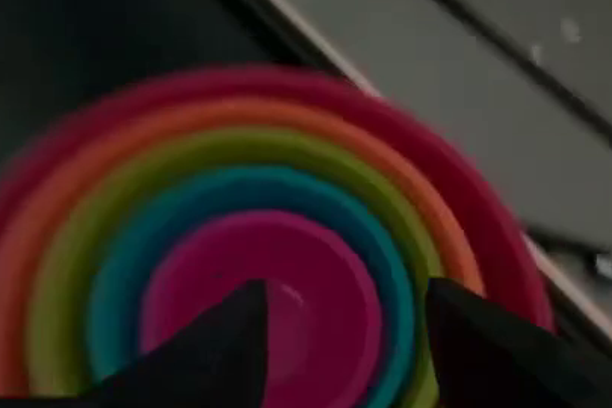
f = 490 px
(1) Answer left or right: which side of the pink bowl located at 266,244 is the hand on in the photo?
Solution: Right
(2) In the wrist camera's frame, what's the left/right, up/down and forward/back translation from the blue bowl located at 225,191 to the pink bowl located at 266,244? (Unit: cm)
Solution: 2.1 cm to the right, 2.7 cm down and 0.1 cm forward
